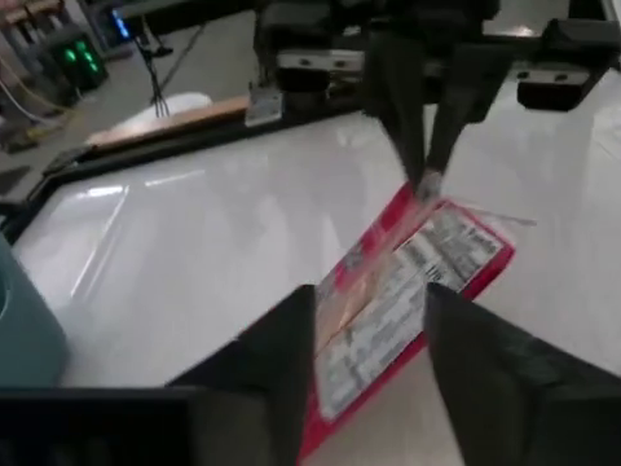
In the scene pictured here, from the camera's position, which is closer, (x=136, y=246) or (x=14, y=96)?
(x=136, y=246)

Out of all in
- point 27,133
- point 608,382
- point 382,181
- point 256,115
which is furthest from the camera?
point 27,133

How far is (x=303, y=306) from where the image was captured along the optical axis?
92 mm

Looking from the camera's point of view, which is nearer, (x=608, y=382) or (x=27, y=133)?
(x=608, y=382)

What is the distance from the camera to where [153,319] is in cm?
34.3

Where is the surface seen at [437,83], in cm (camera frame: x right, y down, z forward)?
(7.1, -8.4, 23.1)

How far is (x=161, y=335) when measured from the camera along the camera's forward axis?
32.7 cm

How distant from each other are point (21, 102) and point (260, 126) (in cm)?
460.2

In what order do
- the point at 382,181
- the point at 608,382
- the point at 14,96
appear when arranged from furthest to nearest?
the point at 14,96 → the point at 382,181 → the point at 608,382

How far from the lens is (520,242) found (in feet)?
0.996

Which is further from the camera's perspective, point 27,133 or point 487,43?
point 27,133

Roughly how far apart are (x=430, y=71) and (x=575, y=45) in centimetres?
7.2

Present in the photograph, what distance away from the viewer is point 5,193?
9.342 feet

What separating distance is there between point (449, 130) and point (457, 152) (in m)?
0.221

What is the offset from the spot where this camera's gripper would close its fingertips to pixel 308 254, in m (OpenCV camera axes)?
(-0.017, -0.002, 0.246)

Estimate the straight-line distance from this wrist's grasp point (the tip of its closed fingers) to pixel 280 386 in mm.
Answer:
47

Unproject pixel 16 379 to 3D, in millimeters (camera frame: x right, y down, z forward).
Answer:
(-184, 92, 269)

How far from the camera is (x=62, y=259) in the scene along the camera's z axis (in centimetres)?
44.7

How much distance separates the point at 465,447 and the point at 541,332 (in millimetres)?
199

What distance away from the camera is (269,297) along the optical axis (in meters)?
0.329

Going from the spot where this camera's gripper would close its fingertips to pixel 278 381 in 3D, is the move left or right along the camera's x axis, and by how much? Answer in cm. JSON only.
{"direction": "left", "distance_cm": 2.1}

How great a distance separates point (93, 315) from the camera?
36.5cm

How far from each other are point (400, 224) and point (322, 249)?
15.4 cm

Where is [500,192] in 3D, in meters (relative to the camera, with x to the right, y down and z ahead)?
(0.164, -0.035, 0.353)

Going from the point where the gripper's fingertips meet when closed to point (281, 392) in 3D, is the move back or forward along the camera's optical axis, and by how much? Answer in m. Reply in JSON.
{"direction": "back", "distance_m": 0.040}

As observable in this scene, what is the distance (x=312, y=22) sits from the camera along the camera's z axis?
0.215 m

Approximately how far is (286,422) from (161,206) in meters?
0.443
